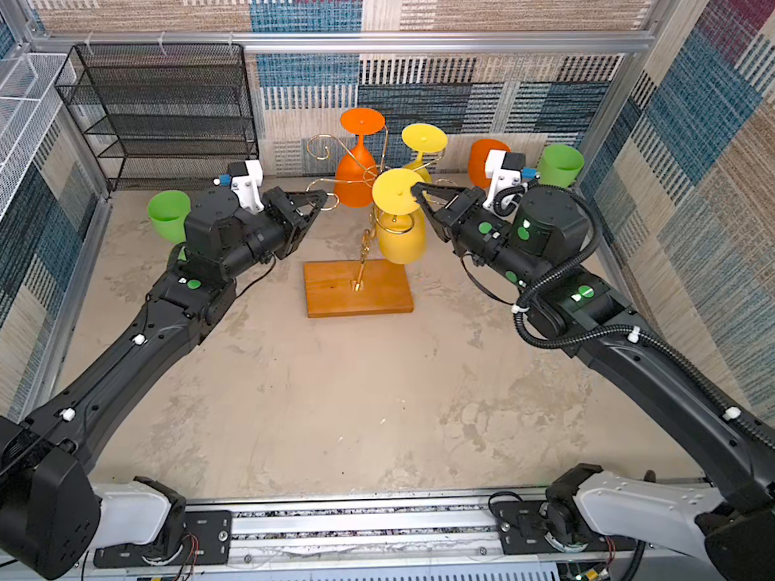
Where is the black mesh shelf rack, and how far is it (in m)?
(147, 110), 1.115 m
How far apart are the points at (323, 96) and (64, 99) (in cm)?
51.8
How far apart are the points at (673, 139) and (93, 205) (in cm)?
128.6
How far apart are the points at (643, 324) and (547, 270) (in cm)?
10.4
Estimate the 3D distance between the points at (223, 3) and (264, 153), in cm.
37.5
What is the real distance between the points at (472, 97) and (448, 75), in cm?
9.4
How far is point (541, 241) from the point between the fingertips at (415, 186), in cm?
21.2
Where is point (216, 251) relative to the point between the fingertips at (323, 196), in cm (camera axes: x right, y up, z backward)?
-12.5, -7.4, 15.9
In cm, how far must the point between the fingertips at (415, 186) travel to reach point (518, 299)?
22.2
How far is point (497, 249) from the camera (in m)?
0.600
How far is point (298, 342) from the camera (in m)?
0.955
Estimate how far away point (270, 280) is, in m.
1.053
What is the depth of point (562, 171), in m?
1.038
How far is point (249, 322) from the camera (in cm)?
99.1
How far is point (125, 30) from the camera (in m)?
0.959
